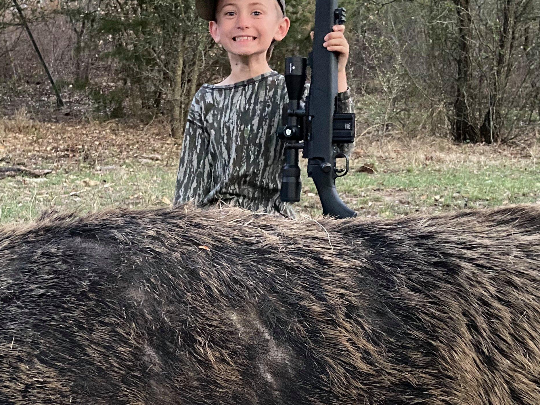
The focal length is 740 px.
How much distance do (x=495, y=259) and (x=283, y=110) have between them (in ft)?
6.41

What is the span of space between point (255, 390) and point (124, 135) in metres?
16.3

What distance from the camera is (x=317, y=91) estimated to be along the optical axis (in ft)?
13.2

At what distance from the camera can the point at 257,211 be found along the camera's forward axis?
368cm

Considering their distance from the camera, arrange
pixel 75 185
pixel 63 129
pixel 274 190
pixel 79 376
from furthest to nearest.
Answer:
1. pixel 63 129
2. pixel 75 185
3. pixel 274 190
4. pixel 79 376

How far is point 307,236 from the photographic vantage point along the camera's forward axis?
2.72 meters

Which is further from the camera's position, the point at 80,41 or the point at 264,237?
the point at 80,41

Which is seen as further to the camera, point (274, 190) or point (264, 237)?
point (274, 190)

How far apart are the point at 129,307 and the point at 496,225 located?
1.40m

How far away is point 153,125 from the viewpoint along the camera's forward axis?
63.1 ft

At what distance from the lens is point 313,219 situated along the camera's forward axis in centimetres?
295

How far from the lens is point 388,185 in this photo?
10496 millimetres

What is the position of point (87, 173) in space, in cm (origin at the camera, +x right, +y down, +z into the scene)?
(-297, -46, 1190)

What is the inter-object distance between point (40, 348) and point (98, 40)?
1822 cm

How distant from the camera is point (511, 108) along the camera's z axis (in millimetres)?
17628

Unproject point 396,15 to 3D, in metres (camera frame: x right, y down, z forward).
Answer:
(2.94, -4.33, 18.46)

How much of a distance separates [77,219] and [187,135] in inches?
68.1

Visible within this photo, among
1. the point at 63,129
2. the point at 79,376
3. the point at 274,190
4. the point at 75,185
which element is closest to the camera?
the point at 79,376

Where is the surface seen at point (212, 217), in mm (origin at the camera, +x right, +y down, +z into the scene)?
(-224, 60, 2847)

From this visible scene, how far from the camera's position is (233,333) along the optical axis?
2.39m

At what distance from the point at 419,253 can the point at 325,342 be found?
49cm

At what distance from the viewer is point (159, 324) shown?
2415 mm

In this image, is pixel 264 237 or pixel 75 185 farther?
pixel 75 185
